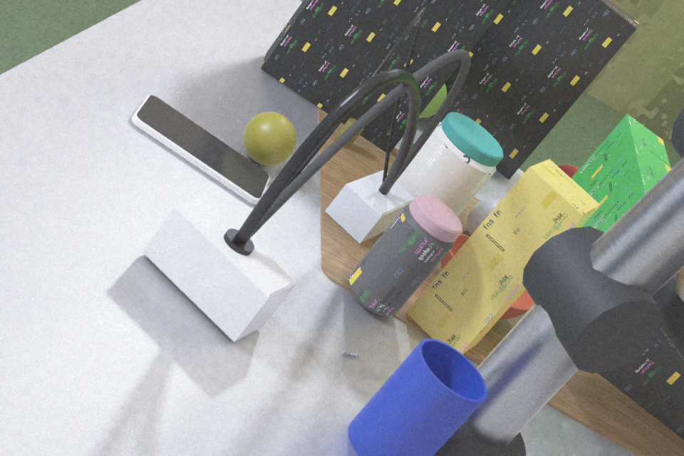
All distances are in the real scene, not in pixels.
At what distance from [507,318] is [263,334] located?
1.236 ft

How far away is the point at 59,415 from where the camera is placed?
89.9cm

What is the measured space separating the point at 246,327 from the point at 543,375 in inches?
10.10

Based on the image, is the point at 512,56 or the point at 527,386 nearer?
the point at 527,386

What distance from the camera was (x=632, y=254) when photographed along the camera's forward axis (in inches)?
42.24

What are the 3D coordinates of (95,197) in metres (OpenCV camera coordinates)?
(-0.215, -0.027, 1.147)

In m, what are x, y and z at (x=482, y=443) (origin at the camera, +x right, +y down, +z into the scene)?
(0.123, 0.189, 1.152)

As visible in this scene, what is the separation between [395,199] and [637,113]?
4551 mm

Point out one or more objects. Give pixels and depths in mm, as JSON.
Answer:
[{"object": "jar", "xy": [405, 255], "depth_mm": 1257}]

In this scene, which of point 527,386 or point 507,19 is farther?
point 507,19

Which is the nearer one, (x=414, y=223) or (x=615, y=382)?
(x=414, y=223)

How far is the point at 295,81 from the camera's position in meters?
1.61

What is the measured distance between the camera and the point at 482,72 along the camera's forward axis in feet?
6.01

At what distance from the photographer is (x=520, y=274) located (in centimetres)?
127.7

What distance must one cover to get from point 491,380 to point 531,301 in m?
0.32

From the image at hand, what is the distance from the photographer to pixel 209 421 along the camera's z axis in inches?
39.25

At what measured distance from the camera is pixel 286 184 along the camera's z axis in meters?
1.07

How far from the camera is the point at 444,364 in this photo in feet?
3.64
